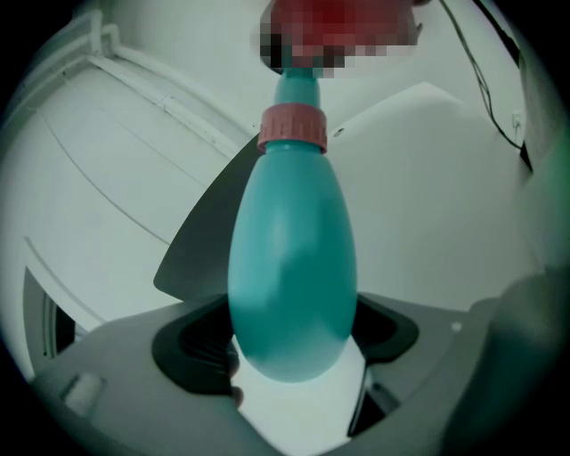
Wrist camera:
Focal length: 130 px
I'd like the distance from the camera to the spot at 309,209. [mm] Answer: It's 62 mm away.
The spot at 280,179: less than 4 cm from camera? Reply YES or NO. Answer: NO
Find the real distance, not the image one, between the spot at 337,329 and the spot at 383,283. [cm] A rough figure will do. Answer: roughly 13 cm
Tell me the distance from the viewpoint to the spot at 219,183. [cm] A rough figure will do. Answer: Looks like 33 cm.
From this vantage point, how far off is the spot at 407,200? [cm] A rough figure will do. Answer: Estimated at 17 cm.
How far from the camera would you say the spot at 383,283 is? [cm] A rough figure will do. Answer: Roughly 14 cm from the viewpoint.
